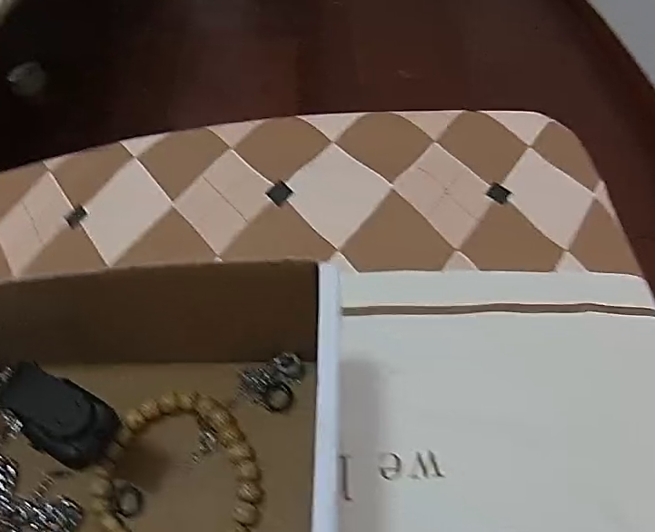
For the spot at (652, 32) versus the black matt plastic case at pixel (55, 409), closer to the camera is the black matt plastic case at pixel (55, 409).
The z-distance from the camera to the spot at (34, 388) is 19 centimetres.
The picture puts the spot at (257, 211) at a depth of 30 centimetres.
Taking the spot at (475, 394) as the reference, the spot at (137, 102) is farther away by 88 centimetres.
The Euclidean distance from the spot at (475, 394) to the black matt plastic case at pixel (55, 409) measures 17 centimetres.
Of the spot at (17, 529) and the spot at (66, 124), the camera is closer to the spot at (17, 529).
